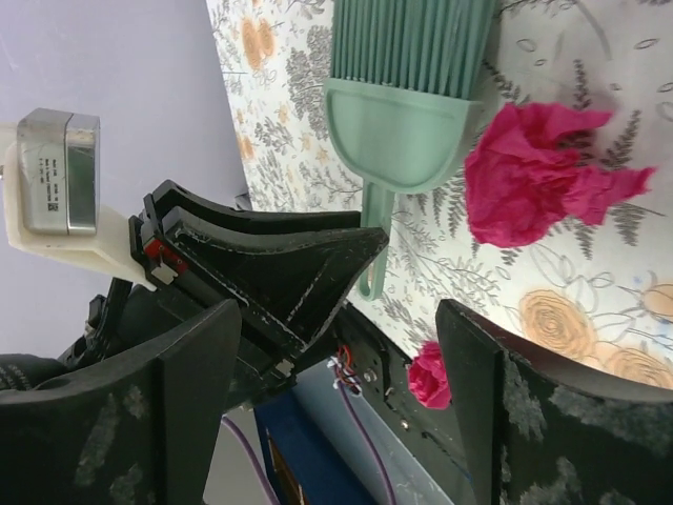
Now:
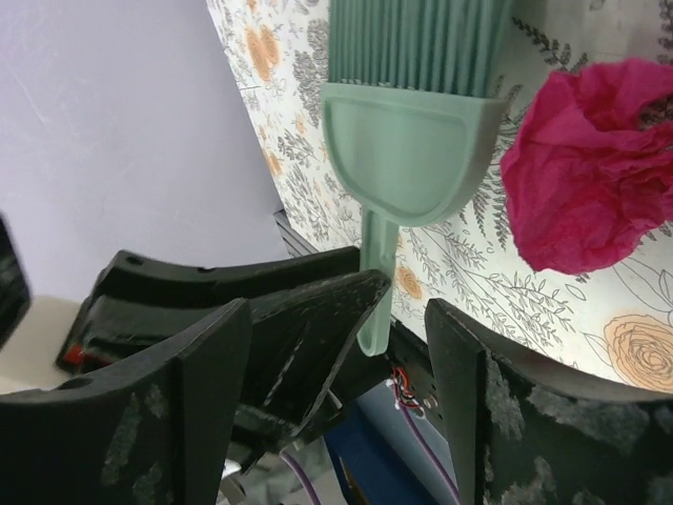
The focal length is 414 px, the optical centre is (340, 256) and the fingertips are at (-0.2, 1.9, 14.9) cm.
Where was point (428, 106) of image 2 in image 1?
[425, 103]
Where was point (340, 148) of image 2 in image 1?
[340, 132]
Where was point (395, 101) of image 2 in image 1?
[397, 98]
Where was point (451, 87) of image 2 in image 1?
[444, 91]
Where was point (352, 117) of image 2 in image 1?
[355, 107]
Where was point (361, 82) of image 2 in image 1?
[364, 80]
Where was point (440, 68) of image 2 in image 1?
[435, 76]
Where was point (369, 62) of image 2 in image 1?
[373, 65]
